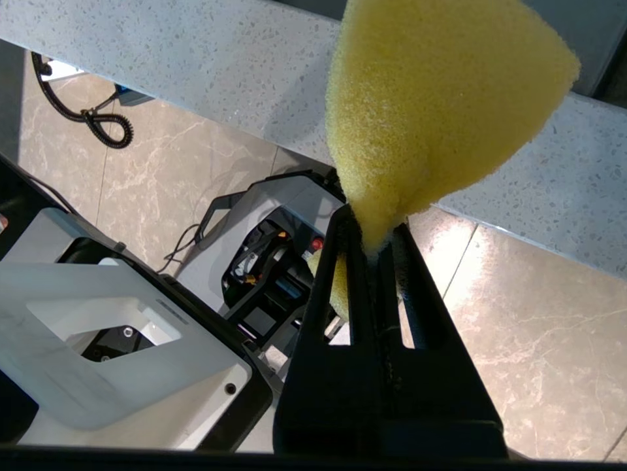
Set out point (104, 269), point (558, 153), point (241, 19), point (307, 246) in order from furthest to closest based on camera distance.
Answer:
point (307, 246)
point (104, 269)
point (241, 19)
point (558, 153)

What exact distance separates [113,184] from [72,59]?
4.349 feet

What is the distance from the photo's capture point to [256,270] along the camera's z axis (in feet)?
3.897

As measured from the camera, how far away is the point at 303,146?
0.342 m

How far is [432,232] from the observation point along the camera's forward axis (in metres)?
1.242

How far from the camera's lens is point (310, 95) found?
0.332 metres

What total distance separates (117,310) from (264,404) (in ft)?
0.586

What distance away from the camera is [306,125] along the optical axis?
0.338 metres

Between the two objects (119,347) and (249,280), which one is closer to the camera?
(119,347)

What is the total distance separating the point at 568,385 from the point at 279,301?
0.898 metres

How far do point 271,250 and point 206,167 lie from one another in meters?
0.482

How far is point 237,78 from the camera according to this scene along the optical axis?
35.5 cm

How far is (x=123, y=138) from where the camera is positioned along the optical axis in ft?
5.120

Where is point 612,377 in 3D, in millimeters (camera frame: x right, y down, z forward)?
(864, 410, 1171)

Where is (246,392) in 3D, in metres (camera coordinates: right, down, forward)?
(-0.072, 0.167, 0.447)

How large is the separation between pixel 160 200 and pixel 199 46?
4.228ft

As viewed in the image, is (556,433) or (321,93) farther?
(556,433)

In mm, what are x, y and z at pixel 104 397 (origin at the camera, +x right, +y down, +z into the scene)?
(-121, 94, 245)

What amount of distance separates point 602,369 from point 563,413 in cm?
18.2

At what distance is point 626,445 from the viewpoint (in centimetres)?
119.4

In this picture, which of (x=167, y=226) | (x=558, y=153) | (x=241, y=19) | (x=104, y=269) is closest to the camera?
(x=558, y=153)

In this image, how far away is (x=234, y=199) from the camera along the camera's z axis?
1.211 metres

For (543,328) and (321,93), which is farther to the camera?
(543,328)
